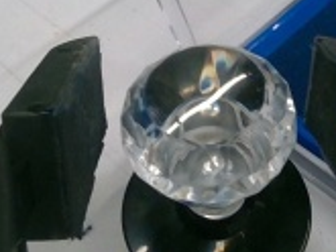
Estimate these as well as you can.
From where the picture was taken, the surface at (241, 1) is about 20.0 cm away.
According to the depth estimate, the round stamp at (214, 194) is 8.8 cm from the camera.
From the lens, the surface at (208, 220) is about 10.5 cm away.
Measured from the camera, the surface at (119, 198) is 15.3 cm away.
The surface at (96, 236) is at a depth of 14.7 cm.
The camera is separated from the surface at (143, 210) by 11.3 cm.
